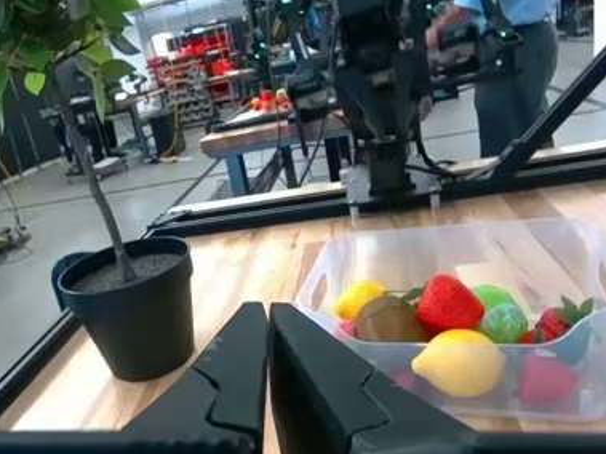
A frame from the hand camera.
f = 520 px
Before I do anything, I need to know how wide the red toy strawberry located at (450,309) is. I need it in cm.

4.0

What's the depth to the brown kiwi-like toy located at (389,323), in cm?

36.1

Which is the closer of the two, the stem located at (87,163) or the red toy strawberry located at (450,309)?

red toy strawberry

